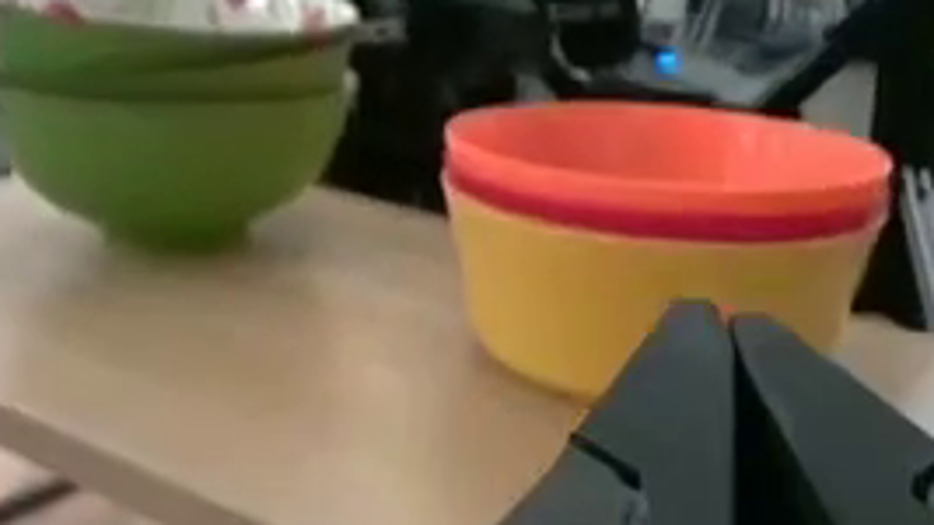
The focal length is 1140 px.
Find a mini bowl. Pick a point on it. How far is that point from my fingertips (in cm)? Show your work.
Where the fingertips would meet: pixel (741, 359), depth ~ 11.0 cm
Mini bowl: pixel (173, 169), depth ~ 34.3 cm
Ahead = object depth - fingertip depth = 34.3 - 11.0 = 23.3 cm
Right of the fingertips ~ -15.1 cm
Down from the fingertips ~ -1.6 cm
Straight-line distance = sqrt(ahead**2 + right**2 + down**2) = sqrt(23.3**2 + (-15.1)**2 + (-1.6)**2) = 27.8 cm
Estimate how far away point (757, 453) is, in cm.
8.5
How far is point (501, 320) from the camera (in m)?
0.277
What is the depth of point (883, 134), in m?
0.818
